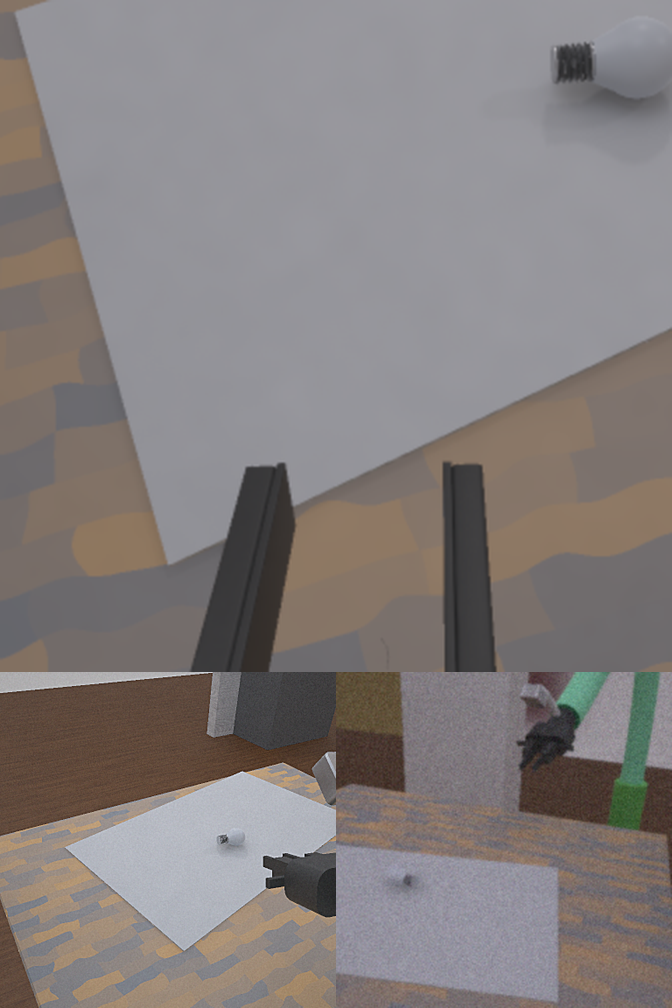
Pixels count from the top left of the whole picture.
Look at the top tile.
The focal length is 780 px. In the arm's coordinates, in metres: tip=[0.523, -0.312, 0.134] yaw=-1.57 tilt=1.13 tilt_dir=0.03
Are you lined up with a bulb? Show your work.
Bulb: pixel (621, 58)
Spot straight below the gripper: (440, 641)
Error right in the image ~ 0.078 m
Error up in the image ~ 0.219 m
Image right, in the arm's axes = (cos(yaw), sin(yaw)) = (cos(-1.57), sin(-1.57)) = (0.001, -1.000)
Image up, in the arm's axes = (-sin(yaw), cos(yaw)) = (1.000, 0.001)
Move = error right * image right + error up * image up = 0.078 * (0.001, -1.000) + 0.219 * (1.000, 0.001) = (0.219, -0.078) m
Goal = tip + move = (0.523, -0.312) + (0.219, -0.078) = (0.742, -0.390) m
Distance to move = sqrt(0.219**2 + (-0.078)**2) = 0.232 m
Lined up (within 0.02 m)? 0.232 >= 0.02, so no
